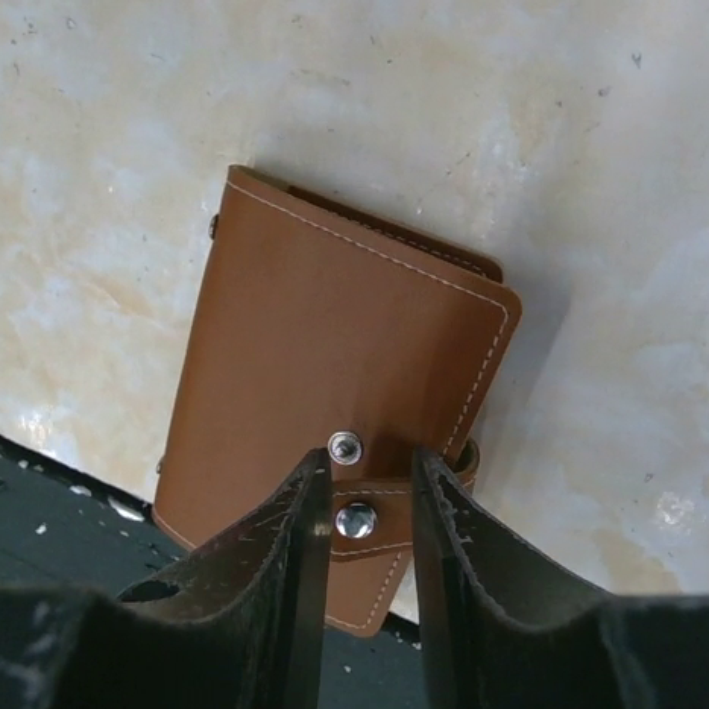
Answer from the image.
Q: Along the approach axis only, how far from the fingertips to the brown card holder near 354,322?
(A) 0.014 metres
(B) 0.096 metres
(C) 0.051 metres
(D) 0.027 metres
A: D
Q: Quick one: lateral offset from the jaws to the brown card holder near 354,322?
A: left by 0.004 metres
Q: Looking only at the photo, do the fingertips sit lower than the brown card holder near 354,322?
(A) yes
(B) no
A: A
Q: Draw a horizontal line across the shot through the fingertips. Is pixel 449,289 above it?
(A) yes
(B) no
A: A
